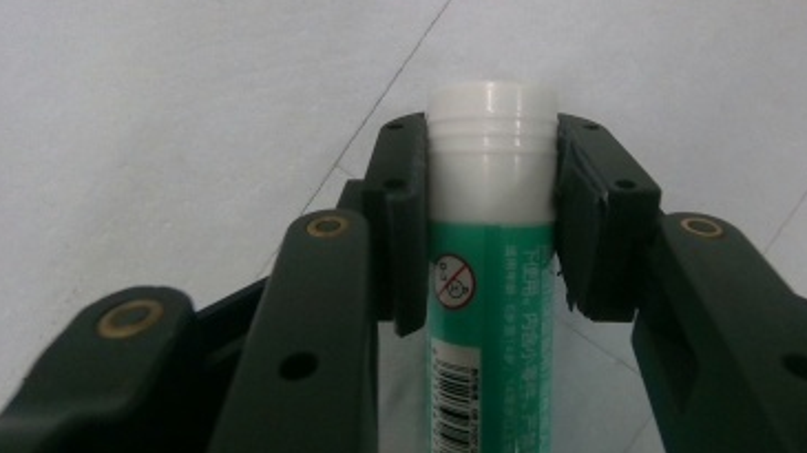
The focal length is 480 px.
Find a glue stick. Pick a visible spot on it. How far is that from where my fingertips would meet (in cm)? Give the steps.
Where the fingertips would meet: pixel (476, 180), depth ≈ 10.8 cm
Glue stick: pixel (489, 118), depth ≈ 7.8 cm
Ahead = object depth - fingertip depth = 7.8 - 10.8 = -3.0 cm
Right of the fingertips ≈ 0.1 cm
Down from the fingertips ≈ -0.9 cm
Total distance = √(ahead² + right² + down²) = √((-3.0)² + 0.1² + (-0.9)²) = 3.1 cm
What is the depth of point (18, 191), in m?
0.11
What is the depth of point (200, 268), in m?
0.11
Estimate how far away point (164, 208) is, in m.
0.11
